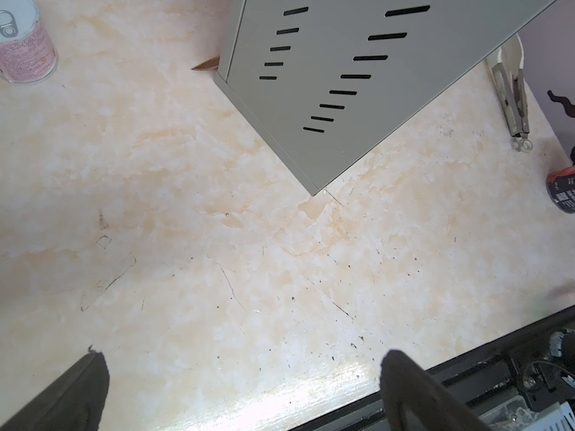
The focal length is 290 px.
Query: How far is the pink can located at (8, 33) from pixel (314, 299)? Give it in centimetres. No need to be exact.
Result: Roughly 44 cm.
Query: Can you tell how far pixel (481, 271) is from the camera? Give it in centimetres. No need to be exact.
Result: Roughly 48 cm.
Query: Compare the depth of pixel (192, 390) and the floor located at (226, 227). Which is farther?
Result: The floor located at (226, 227).
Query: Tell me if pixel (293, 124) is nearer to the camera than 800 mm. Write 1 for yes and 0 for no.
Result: 1
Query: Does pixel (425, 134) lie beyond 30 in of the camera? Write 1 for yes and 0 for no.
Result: 0
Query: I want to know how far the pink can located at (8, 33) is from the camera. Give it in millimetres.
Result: Roughly 255 mm.
